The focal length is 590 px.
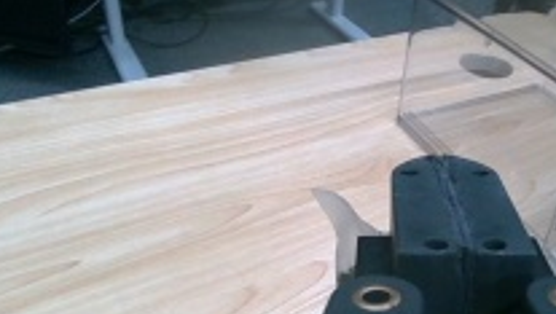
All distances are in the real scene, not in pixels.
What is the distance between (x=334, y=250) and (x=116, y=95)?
0.220 meters

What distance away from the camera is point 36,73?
1752mm

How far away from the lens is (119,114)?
1.450 ft

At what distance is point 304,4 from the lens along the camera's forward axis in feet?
7.152

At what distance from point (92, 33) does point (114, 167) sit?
5.351 feet

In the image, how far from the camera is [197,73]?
49.1cm

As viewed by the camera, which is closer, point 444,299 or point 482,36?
point 444,299

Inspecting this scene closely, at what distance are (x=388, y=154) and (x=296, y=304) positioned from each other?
148 mm

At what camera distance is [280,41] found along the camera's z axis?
6.350ft

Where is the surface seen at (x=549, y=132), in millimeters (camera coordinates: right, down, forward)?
(144, -13, 292)

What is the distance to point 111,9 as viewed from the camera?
1728 millimetres

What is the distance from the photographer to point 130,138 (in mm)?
418

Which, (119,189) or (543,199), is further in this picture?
(119,189)

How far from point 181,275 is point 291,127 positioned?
0.152 meters

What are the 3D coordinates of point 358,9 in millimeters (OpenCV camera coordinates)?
(299, -541, 2132)

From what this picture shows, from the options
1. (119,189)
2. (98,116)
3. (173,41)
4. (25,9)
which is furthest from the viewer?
(173,41)

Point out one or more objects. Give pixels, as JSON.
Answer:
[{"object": "thin clear packet", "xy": [347, 234]}]

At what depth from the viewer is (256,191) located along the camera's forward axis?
14.76 inches
